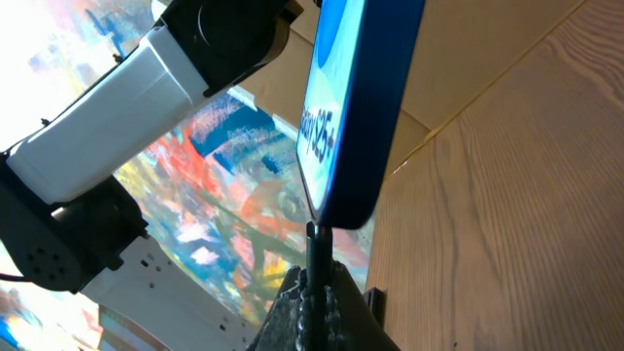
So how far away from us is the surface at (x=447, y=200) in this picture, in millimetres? Around 527 millimetres.
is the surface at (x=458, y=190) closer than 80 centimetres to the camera yes
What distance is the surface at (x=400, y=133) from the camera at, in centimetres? Approximately 75.0 centimetres.
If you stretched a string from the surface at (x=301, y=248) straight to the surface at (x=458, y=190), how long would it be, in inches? Estimated: 27.9 inches.
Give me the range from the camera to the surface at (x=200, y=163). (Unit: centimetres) Depth: 102.9 centimetres.
